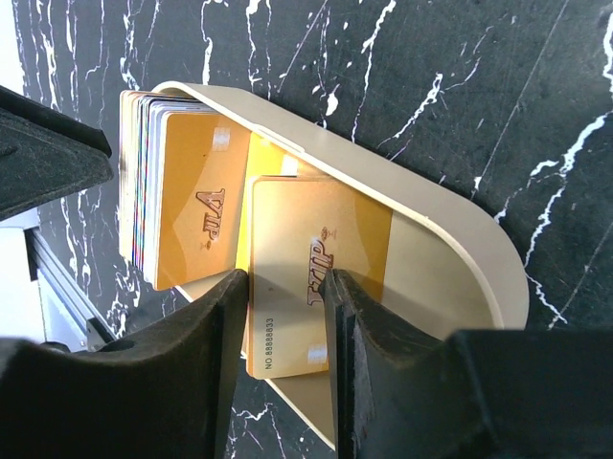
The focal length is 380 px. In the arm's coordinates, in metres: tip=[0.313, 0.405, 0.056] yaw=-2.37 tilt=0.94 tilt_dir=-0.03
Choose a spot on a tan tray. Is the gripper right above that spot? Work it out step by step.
Tan tray: pixel (458, 251)
Going straight down, the gripper lands at: (286, 275)
Error right in the picture ≈ 0.067 m
Error up in the picture ≈ 0.026 m
Picture right, in the arm's axes = (cos(yaw), sin(yaw)) = (cos(-2.37), sin(-2.37)) = (-0.717, -0.697)
Picture up, in the arm's axes = (-sin(yaw), cos(yaw)) = (0.697, -0.717)
Move = error right × picture right + error up × picture up = 0.067 × (-0.717, -0.697) + 0.026 × (0.697, -0.717) = (-0.030, -0.065) m
New position = tip + move = (0.313, 0.405) + (-0.030, -0.065) = (0.283, 0.340) m
Length of the move = √((-0.030)² + (-0.065)²) = 0.072 m
Lined up (within 0.02 m)? 0.072 ≥ 0.02, so no
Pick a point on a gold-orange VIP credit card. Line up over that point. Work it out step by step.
Gold-orange VIP credit card: pixel (313, 225)
Going straight down, the gripper lands at: (286, 275)
Error right in the picture ≈ 0.013 m
Error up in the picture ≈ 0.022 m
Picture right, in the arm's axes = (cos(yaw), sin(yaw)) = (cos(-2.37), sin(-2.37)) = (-0.717, -0.697)
Picture up, in the arm's axes = (-sin(yaw), cos(yaw)) = (0.697, -0.717)
Move = error right × picture right + error up × picture up = 0.013 × (-0.717, -0.697) + 0.022 × (0.697, -0.717) = (0.006, -0.025) m
New position = tip + move = (0.313, 0.405) + (0.006, -0.025) = (0.319, 0.380) m
Length of the move = √(0.006² + (-0.025)²) = 0.026 m
Lined up to begin with (within 0.02 m)? 0.026 ≥ 0.02, so no
